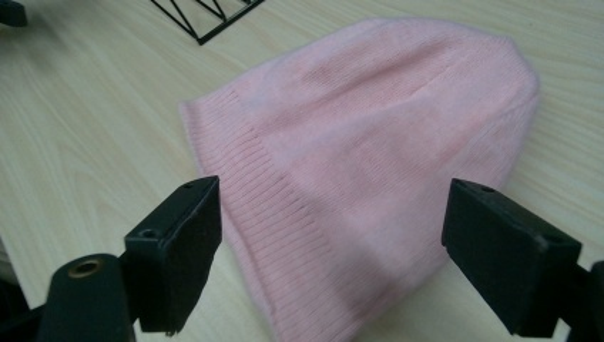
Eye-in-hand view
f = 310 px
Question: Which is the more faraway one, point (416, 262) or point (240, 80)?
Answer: point (240, 80)

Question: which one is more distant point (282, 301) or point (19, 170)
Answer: point (19, 170)

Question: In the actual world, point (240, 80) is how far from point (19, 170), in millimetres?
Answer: 211

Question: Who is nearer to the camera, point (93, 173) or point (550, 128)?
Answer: point (550, 128)

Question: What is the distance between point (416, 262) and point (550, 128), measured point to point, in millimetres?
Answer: 126

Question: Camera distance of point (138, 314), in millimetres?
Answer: 67

